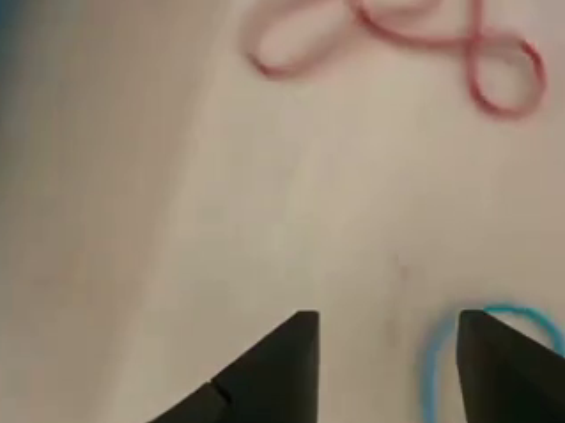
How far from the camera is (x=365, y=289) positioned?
166mm

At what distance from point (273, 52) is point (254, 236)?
0.06m

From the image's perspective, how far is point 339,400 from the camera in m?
0.16

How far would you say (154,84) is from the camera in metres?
0.18

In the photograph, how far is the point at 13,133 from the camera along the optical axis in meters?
0.19

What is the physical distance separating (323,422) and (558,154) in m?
0.10

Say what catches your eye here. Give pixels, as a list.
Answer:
- blue band (518, 328)

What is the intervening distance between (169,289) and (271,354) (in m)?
0.10

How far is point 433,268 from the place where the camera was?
0.536 feet

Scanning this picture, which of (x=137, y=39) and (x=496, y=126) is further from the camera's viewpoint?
(x=137, y=39)

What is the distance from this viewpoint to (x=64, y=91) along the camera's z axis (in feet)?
0.62

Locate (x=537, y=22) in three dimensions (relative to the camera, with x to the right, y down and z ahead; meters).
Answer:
(0.076, -0.057, 0.169)

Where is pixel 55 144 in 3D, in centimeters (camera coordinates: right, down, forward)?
(-7.1, -2.1, 18.7)

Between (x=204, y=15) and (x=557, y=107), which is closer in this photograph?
(x=557, y=107)

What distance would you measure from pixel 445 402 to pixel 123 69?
0.463 ft

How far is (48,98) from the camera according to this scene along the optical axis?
189mm

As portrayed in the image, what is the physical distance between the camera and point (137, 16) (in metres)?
0.19
